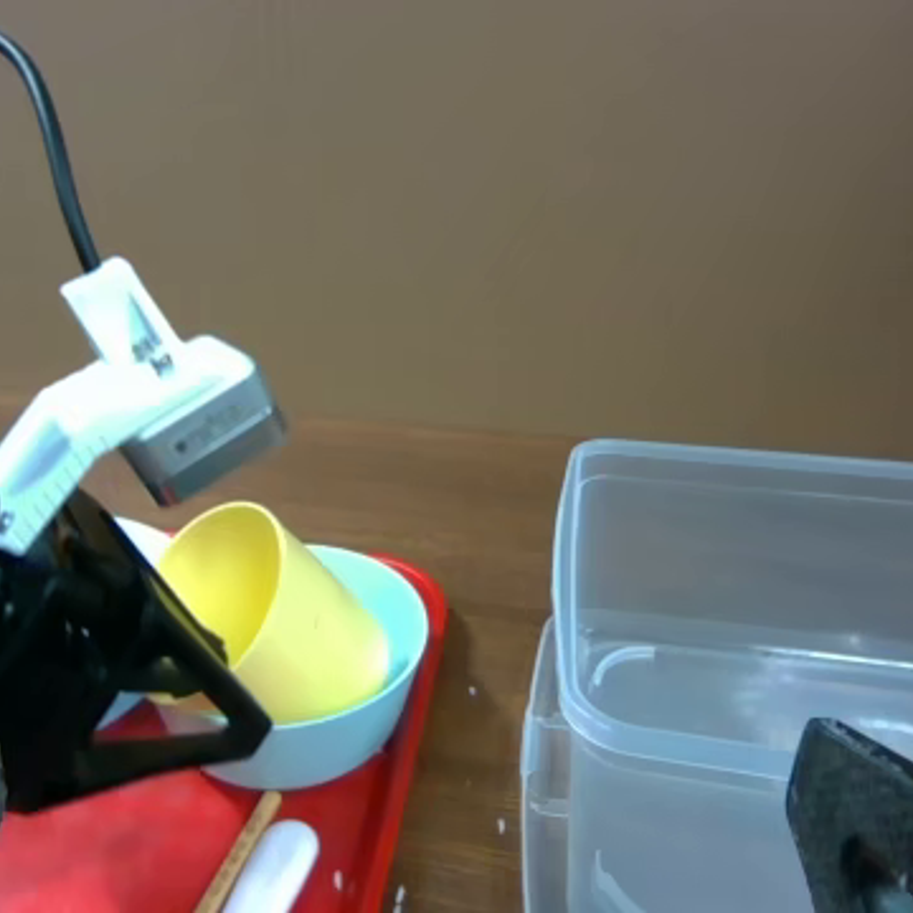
Pushing the yellow cup from its left side in the image, would it travel toward the edge or the middle of the photo?
[A] the middle
[B] the edge
[A]
Which way should the yellow cup slide to get closer to the centre of the photo, left or right?
[A] left
[B] right
[B]
